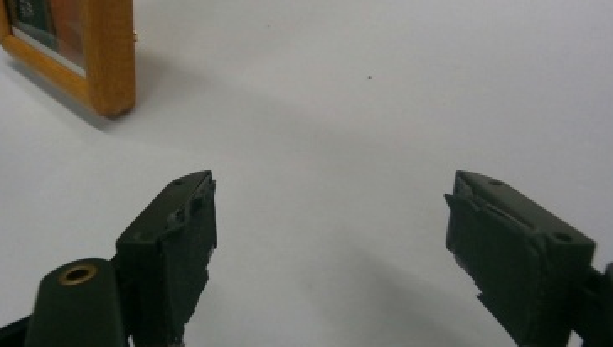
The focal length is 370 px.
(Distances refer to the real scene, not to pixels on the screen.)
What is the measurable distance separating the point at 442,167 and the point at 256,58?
12.5cm

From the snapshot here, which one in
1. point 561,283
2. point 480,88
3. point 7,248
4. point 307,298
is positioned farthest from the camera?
point 480,88

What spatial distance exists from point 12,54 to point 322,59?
0.617ft

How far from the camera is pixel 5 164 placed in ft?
0.595

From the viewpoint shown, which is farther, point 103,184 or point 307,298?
point 103,184

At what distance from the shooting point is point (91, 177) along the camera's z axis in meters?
0.170

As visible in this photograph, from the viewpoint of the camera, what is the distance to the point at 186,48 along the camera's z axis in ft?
0.756

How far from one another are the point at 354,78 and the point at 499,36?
0.297ft

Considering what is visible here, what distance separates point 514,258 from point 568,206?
0.299 feet

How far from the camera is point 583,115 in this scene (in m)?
0.169

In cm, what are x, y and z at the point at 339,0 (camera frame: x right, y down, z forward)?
(2.2, -11.9, 25.2)

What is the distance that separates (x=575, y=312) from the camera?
0.068 m

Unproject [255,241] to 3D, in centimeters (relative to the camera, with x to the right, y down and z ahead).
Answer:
(-2.0, 2.7, 14.3)

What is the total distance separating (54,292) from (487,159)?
15.8 cm

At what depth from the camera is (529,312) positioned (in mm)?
69

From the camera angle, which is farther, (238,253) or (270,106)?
(270,106)

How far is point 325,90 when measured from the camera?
19.5cm

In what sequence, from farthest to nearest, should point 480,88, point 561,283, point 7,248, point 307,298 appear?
point 480,88 > point 7,248 > point 307,298 > point 561,283

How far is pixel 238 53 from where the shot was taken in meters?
0.223

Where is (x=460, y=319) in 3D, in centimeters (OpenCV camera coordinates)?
(5.0, 4.8, 12.0)

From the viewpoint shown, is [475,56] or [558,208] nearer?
[558,208]

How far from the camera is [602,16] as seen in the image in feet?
0.707

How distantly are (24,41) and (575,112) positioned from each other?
300 mm
